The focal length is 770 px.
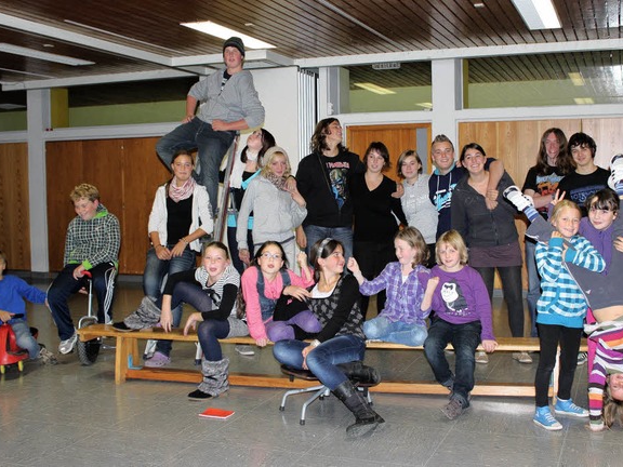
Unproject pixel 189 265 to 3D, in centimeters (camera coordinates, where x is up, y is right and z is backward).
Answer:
(-26, -98, -621)

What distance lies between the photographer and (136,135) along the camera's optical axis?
1171cm

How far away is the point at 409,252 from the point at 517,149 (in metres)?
5.15

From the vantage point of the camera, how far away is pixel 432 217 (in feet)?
20.2

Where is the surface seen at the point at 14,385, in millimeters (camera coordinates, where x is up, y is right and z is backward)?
(-1108, -2164, -5652)

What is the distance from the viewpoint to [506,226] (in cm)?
574

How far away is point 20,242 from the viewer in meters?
12.7

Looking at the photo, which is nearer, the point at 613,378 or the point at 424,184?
the point at 613,378

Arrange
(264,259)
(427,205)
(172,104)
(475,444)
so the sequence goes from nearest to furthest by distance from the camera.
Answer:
(475,444), (264,259), (427,205), (172,104)

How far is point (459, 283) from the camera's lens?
4.95 meters

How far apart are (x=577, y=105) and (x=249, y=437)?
6.73 metres

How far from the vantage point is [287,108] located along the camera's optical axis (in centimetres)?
1009

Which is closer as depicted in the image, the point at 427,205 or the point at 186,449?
the point at 186,449

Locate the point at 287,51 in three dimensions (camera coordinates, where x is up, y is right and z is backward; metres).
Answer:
(2.22, -0.30, -9.42)

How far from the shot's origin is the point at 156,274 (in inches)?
243

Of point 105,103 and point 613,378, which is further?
point 105,103

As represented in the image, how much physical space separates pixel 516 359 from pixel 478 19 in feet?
11.7

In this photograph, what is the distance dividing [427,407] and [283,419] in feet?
3.02

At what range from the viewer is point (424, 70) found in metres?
10.0

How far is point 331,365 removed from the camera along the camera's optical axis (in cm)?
451

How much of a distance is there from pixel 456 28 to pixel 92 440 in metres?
5.83

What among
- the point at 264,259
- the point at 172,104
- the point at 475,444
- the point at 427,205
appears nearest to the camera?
the point at 475,444

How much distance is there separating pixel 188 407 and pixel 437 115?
604 centimetres
